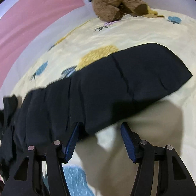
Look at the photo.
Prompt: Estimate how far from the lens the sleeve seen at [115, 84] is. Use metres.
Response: ~0.125 metres

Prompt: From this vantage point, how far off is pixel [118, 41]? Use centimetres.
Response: ~23.7 centimetres

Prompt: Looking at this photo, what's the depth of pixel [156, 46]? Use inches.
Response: ~5.1 inches

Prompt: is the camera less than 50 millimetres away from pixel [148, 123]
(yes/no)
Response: No

